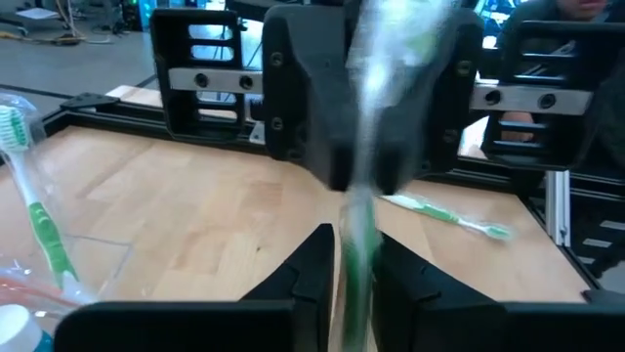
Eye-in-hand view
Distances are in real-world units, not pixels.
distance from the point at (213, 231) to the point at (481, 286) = 29.9 centimeters
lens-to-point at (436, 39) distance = 10.2 centimeters
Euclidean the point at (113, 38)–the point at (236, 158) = 405.7 centimeters
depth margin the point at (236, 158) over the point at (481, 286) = 13.3 centimeters
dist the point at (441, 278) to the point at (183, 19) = 14.1 centimeters
